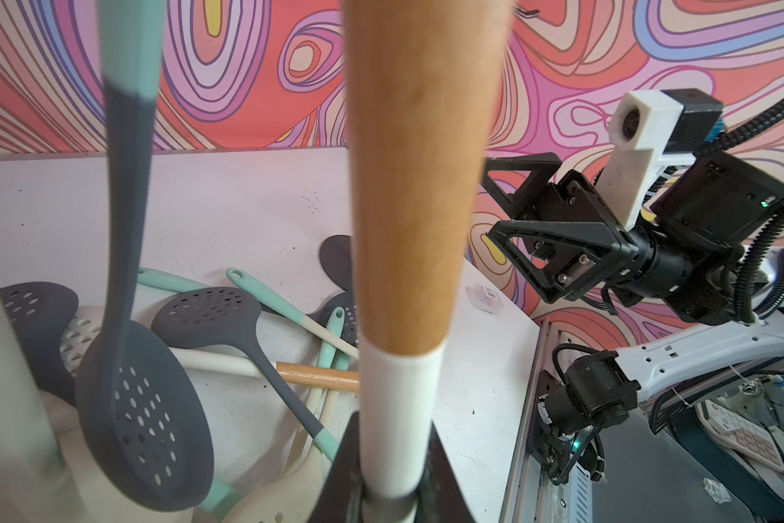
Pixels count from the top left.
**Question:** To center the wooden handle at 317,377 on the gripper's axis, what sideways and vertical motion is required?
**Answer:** 2.8 inches left; 6.6 inches down

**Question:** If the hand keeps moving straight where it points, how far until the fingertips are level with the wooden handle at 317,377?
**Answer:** 6.9 inches

